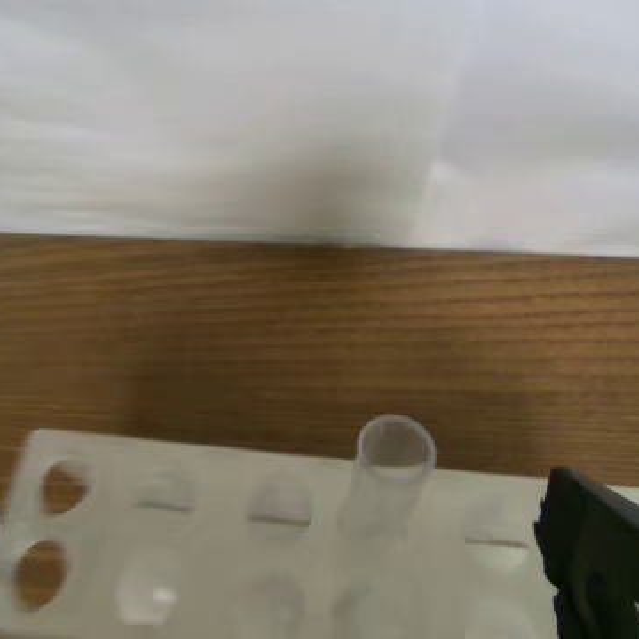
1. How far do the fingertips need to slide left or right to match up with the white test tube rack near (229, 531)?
Left by 1.2 cm.
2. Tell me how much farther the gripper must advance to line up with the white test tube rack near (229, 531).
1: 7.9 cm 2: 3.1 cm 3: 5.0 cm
2
